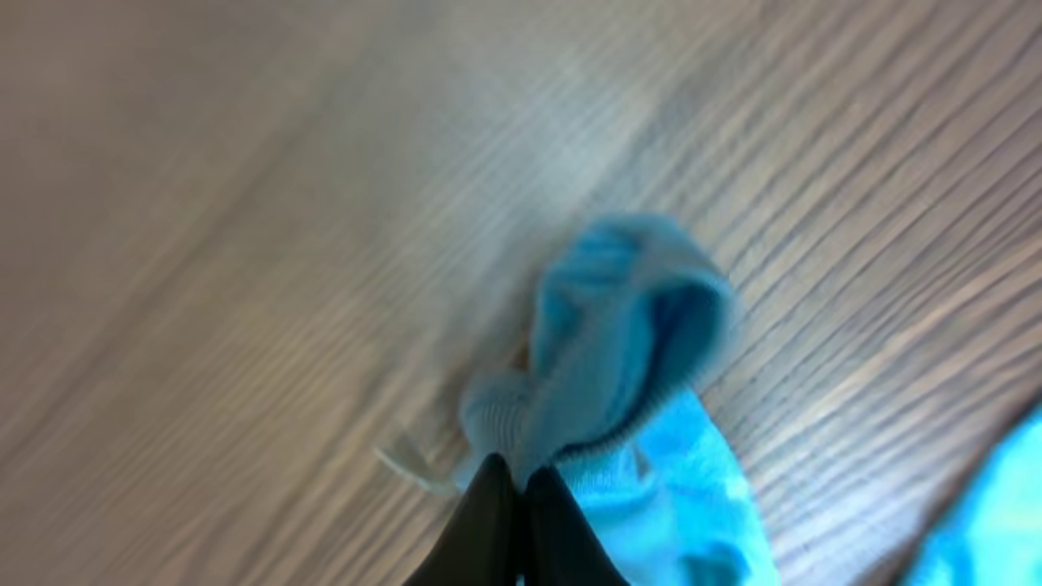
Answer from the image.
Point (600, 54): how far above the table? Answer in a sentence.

Its height is 0.0 inches.

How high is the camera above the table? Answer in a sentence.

It's 7.8 inches up.

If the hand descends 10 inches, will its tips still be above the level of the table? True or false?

false

